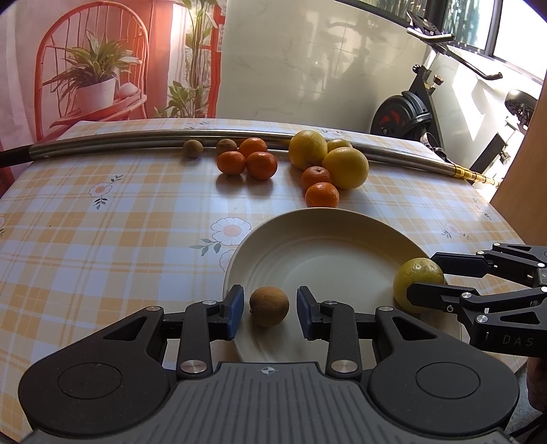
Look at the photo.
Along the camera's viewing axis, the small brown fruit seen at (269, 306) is 15.1 centimetres out.
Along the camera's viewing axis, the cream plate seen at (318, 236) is 23.9 centimetres out.
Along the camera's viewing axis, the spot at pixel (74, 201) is 23.8 centimetres out.
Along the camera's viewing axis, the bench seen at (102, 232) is 21.3 centimetres out.
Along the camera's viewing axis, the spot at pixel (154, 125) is 42.0 centimetres out.
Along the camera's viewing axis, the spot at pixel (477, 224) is 33.3 centimetres out.
